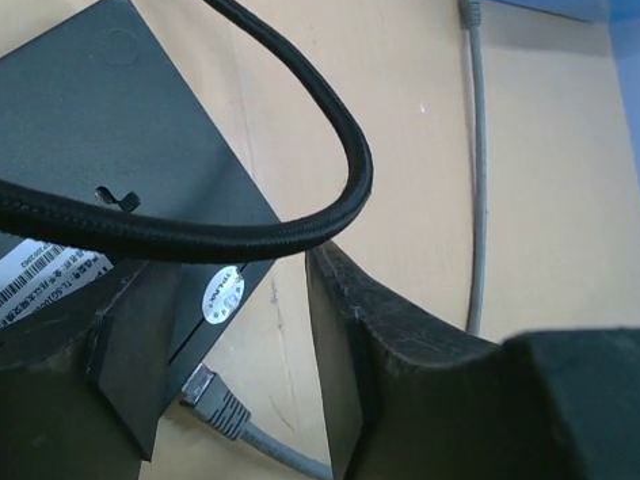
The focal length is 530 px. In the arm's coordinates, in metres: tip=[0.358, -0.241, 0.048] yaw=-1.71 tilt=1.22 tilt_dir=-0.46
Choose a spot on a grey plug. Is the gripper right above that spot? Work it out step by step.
Grey plug: pixel (212, 392)
Going straight down, the gripper lands at: (240, 244)
Offset right in the image ≈ 0.007 m, after correcting for the viewing angle (in raw pixels, the point is left of the landing spot)
Offset up in the image ≈ -0.042 m
Image right, in the arm's axes = (cos(yaw), sin(yaw)) = (cos(-1.71), sin(-1.71)) = (-0.139, -0.990)
Image up, in the arm's axes = (-sin(yaw), cos(yaw)) = (0.990, -0.139)
Move = offset right × image right + offset up × image up = 0.007 × (-0.139, -0.990) + (-0.042) × (0.990, -0.139) = (-0.043, -0.001) m
New position = tip + move = (0.358, -0.241) + (-0.043, -0.001) = (0.315, -0.242) m
Distance to move = √((-0.043)² + (-0.001)²) = 0.043 m
Lined up (within 0.02 m)? 0.043 ≥ 0.02, so no
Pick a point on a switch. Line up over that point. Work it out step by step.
Switch: pixel (54, 167)
Going straight down, the gripper lands at: (240, 244)
Offset right in the image ≈ -0.049 m
Offset up in the image ≈ 0.017 m
Image right, in the arm's axes = (cos(yaw), sin(yaw)) = (cos(-1.71), sin(-1.71)) = (-0.139, -0.990)
Image up, in the arm's axes = (-sin(yaw), cos(yaw)) = (0.990, -0.139)
Move = offset right × image right + offset up × image up = -0.049 × (-0.139, -0.990) + 0.017 × (0.990, -0.139) = (0.024, 0.046) m
New position = tip + move = (0.358, -0.241) + (0.024, 0.046) = (0.382, -0.195) m
Distance to move = √(0.024² + 0.046²) = 0.052 m
Lined up already (within 0.02 m)? 0.052 ≥ 0.02, so no
